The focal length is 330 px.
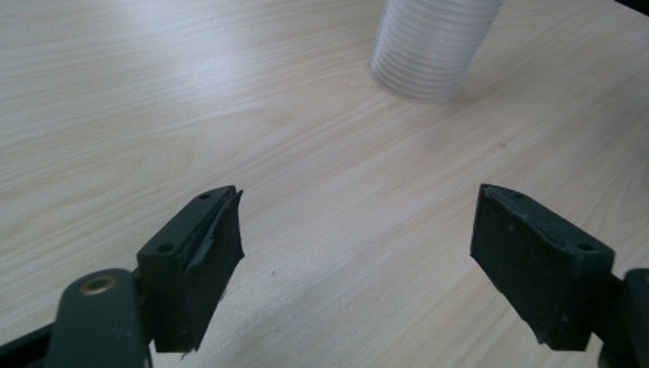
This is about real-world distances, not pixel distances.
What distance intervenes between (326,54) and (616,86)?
26.4cm

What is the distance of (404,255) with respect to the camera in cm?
16.4

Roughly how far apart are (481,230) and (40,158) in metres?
0.20

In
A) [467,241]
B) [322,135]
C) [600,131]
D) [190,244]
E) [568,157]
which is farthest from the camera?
[600,131]

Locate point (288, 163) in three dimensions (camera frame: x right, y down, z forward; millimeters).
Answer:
(-20, -12, 188)

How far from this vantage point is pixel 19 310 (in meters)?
0.13

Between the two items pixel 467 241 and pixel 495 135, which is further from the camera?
pixel 495 135

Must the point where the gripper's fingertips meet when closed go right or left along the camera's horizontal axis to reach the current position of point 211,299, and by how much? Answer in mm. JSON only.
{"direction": "left", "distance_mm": 37}

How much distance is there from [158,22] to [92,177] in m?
0.15

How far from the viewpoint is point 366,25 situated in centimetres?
29.9

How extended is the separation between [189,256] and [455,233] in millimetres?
145

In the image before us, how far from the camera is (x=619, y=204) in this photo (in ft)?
0.68

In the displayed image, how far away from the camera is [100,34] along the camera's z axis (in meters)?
0.23

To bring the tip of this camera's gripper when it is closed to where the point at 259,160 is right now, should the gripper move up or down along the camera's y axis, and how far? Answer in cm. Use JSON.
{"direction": "up", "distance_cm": 2.1}

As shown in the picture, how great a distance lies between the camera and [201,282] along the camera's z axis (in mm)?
73

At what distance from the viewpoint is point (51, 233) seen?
14.6cm

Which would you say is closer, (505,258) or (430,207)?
(505,258)

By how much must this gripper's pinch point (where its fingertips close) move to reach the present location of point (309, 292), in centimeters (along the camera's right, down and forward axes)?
(-1.6, 4.0, 3.3)

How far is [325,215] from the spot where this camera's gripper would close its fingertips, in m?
0.06

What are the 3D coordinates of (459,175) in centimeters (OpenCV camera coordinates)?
(8.2, -0.5, 20.2)

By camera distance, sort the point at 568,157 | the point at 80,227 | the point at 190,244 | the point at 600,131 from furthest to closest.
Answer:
the point at 600,131 > the point at 568,157 > the point at 80,227 > the point at 190,244

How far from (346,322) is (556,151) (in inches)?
7.63

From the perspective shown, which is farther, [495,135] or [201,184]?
[495,135]

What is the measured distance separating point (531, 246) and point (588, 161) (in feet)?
0.68

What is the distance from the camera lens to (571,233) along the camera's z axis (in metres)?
0.07

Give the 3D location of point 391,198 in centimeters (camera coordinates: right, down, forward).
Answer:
(3.7, 0.8, 18.3)

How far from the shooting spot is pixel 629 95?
290 millimetres
